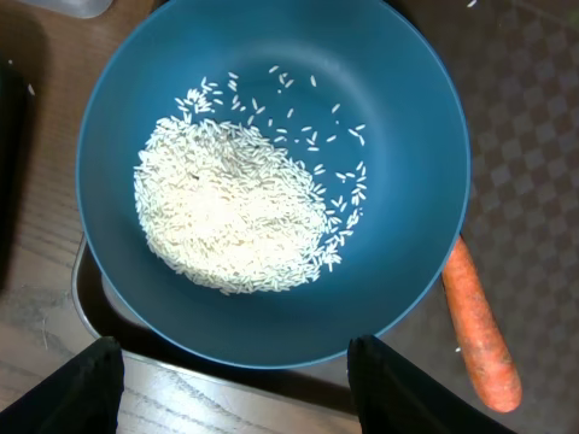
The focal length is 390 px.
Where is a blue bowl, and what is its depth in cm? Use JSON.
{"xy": [345, 41], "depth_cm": 21.4}
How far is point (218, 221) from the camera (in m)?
0.24
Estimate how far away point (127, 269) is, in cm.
21.5
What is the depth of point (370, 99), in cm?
23.0
